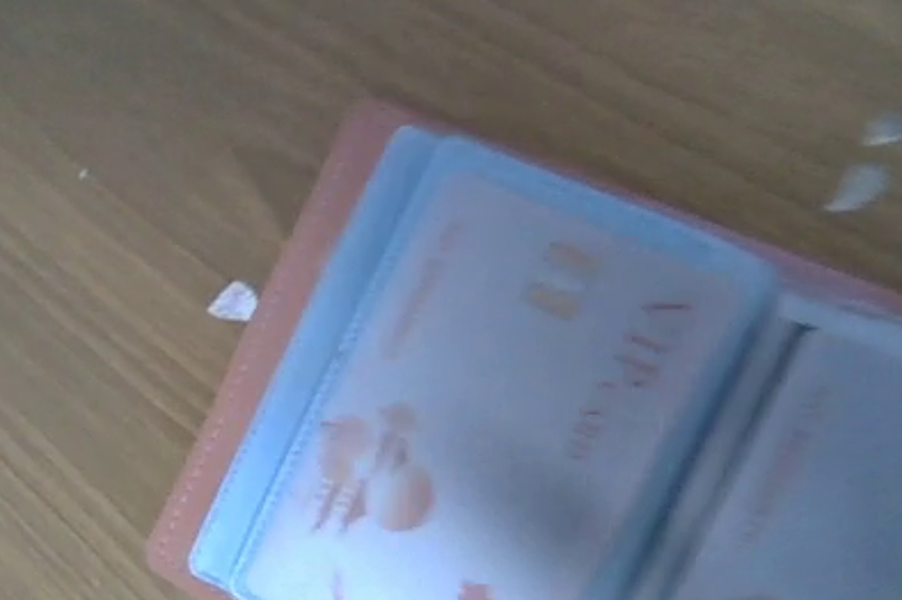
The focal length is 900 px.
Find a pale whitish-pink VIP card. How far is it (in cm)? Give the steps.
Location: (529, 362)
Endpoints: (329, 369), (646, 523)
Apparent span = sqrt((646 - 329)**2 + (523 - 369)**2) = 352 px
Actual span ~ 6.1 cm
Distance from the camera = focal length * actual span / apparent span = 900 * 6.1 / 352 = 15.6 cm
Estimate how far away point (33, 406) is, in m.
0.203
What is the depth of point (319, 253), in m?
0.182
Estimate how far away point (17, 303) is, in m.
0.209
